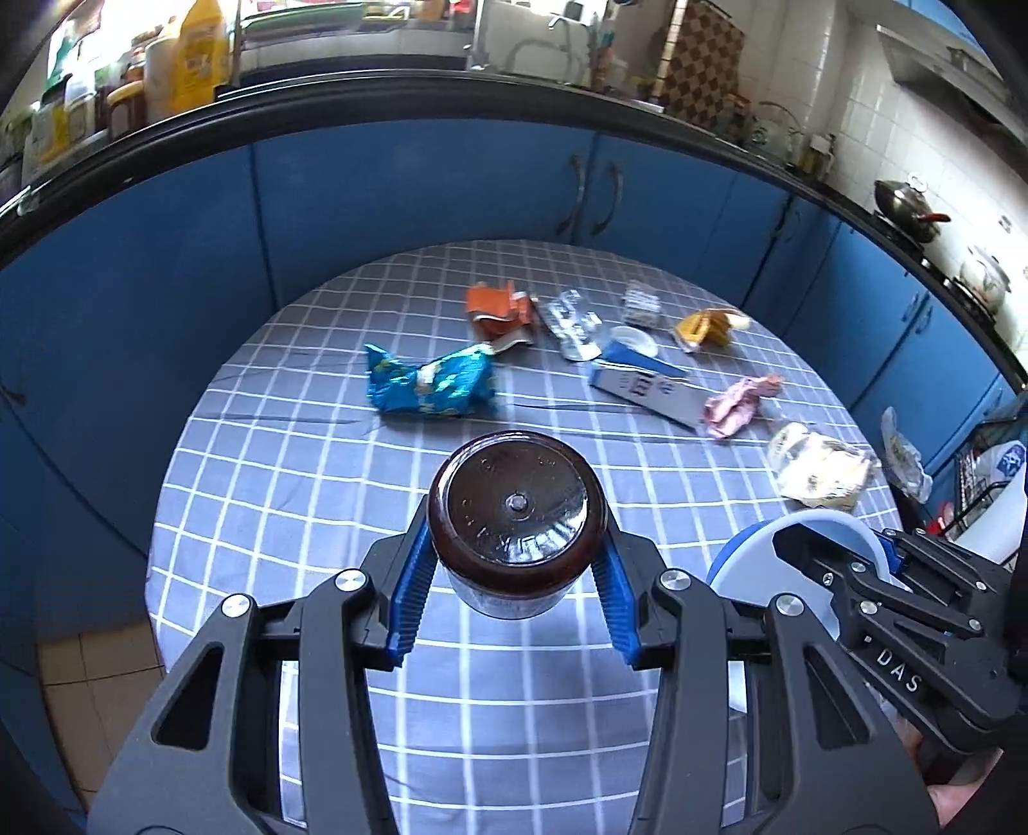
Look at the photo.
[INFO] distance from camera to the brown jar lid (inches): 4
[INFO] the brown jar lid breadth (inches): 2
